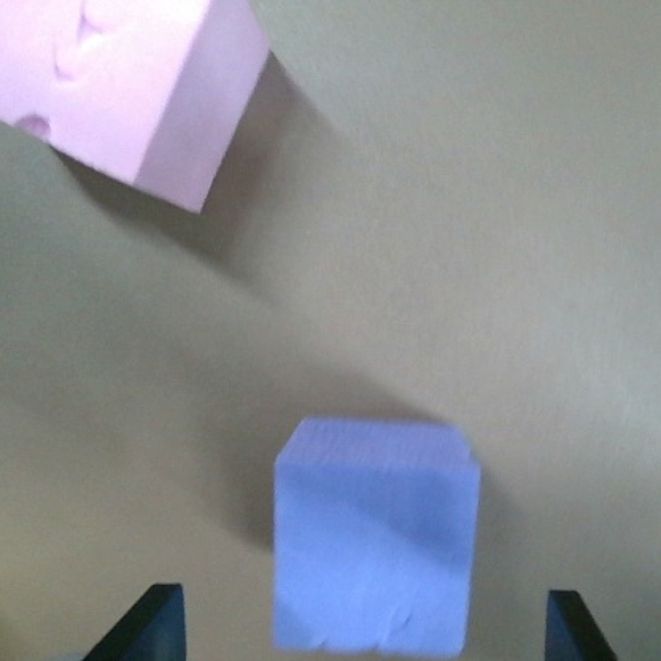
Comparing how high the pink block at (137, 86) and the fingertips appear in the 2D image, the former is higher.
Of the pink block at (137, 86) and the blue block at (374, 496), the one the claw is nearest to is the blue block.
